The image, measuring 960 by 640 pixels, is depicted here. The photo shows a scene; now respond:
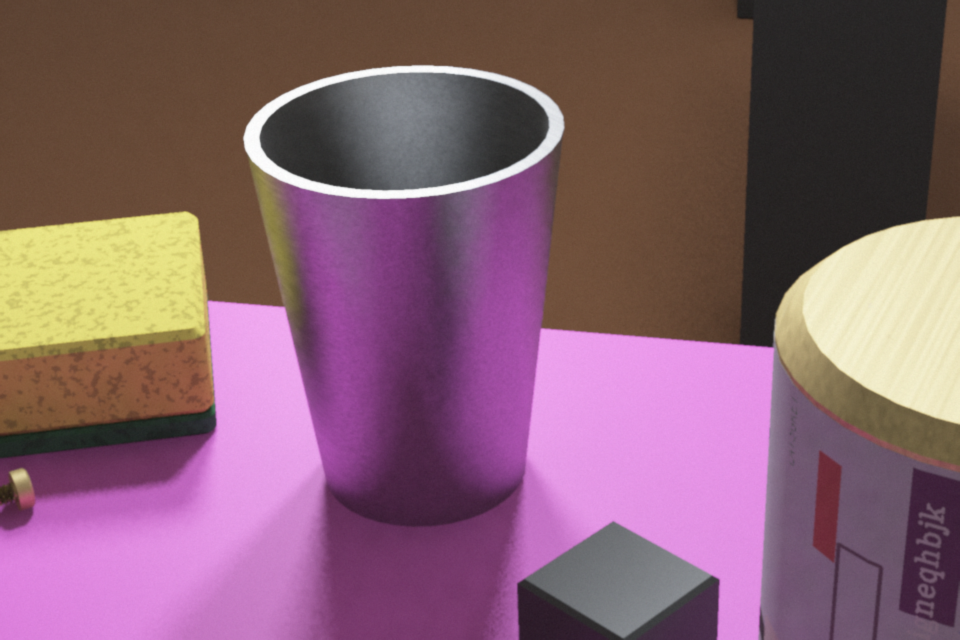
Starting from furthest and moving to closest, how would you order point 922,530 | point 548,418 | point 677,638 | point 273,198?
point 548,418 > point 273,198 > point 677,638 > point 922,530

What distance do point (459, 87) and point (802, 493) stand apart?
17.5 centimetres

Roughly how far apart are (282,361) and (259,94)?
1833 mm

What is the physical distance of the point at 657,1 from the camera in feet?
8.237

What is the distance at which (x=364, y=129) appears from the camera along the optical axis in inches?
16.54

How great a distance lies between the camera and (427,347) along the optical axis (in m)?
0.383

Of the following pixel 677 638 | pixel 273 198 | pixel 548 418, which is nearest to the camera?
pixel 677 638

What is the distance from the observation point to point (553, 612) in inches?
13.62

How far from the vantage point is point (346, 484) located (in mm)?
415

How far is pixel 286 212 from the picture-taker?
0.374 meters

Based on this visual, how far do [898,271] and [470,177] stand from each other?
15.8 centimetres

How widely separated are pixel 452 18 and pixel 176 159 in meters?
0.538

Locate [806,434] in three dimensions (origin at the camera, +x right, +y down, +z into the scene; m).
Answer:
(0.048, 0.017, 0.264)

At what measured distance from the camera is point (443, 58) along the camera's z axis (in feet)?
7.730

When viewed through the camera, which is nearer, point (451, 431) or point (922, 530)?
point (922, 530)

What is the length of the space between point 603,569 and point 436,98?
0.410 feet

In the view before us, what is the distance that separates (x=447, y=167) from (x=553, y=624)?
124 millimetres

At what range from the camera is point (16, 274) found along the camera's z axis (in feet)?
1.519

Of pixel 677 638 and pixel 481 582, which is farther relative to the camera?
pixel 481 582

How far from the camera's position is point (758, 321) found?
1.547 m

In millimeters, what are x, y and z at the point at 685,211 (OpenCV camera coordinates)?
(222, -117, 1949)

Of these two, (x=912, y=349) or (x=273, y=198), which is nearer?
(x=912, y=349)

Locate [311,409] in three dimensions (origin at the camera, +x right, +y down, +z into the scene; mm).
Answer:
(-39, 21, 413)
